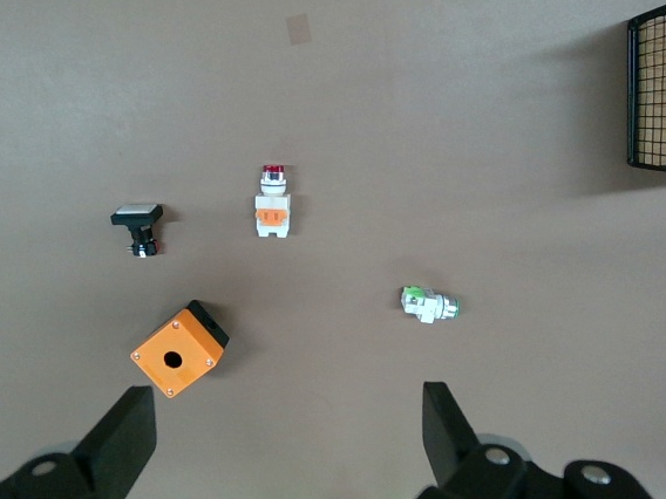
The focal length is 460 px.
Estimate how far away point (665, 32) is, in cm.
47.2
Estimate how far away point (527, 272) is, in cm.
54.3
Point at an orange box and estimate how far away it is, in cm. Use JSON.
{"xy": [184, 349], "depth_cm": 51.8}
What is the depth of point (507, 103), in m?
0.502
